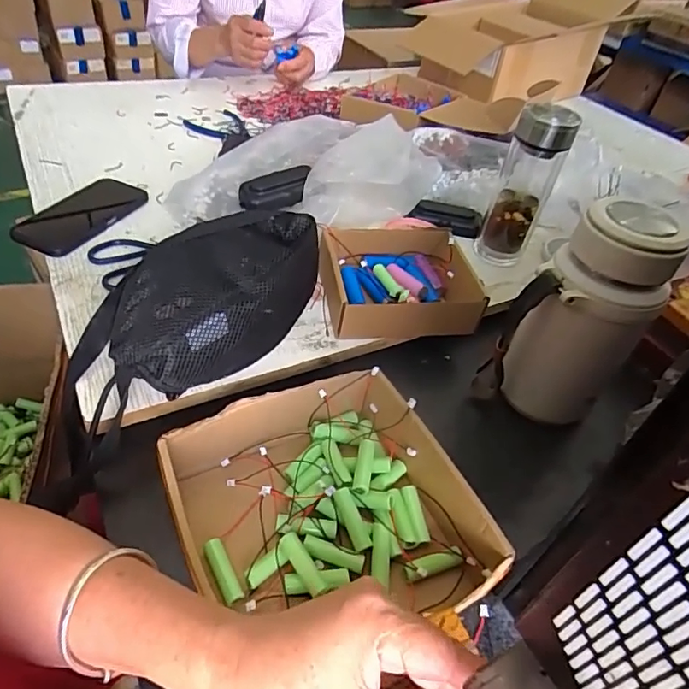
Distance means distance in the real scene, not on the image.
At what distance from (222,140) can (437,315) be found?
1.750 feet

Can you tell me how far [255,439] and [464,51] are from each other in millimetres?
1181

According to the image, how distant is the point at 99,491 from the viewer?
0.436m

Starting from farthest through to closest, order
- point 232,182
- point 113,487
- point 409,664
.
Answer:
1. point 232,182
2. point 113,487
3. point 409,664

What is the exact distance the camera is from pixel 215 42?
0.993 metres

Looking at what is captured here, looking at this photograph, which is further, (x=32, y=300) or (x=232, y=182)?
(x=232, y=182)

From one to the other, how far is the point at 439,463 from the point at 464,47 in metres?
1.166

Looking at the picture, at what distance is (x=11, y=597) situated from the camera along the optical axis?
26.1cm

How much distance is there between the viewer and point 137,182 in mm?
721

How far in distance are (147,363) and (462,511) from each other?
27.6 centimetres

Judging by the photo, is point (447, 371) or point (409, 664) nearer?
point (409, 664)

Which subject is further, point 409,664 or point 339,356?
point 339,356

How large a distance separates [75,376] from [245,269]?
183 mm

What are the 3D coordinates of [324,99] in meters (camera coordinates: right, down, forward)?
(-0.042, -0.503, 1.040)

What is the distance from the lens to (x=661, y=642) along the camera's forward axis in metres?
0.136

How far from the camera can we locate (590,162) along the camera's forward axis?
67.0 cm

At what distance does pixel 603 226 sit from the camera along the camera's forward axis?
1.388ft

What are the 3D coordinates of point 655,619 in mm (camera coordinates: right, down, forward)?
(78, 69, 135)

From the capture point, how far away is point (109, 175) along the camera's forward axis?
28.83 inches

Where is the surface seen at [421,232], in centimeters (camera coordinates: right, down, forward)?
(9.4, -13.8, 62.9)

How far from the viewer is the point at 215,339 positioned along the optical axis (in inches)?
17.48

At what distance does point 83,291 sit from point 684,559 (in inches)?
22.22

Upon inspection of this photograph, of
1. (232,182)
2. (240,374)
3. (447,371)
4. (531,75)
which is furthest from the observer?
(531,75)
